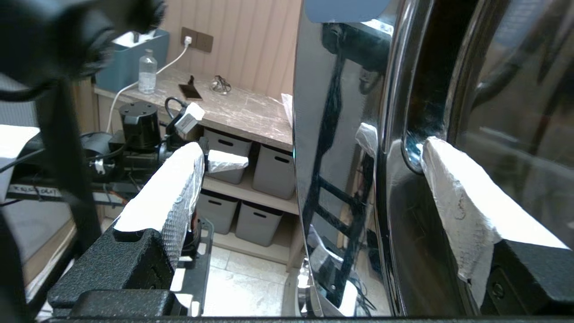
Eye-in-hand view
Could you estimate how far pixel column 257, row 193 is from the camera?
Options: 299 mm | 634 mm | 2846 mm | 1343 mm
1343 mm
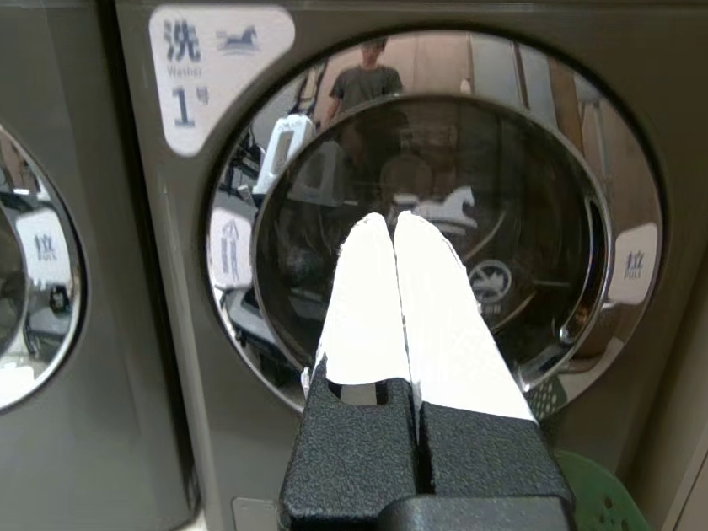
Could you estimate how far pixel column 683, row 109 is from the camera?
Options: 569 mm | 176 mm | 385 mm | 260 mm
569 mm
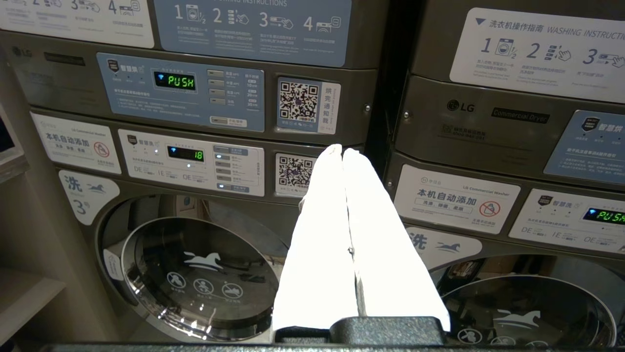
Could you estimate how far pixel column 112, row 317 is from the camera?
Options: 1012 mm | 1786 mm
1012 mm
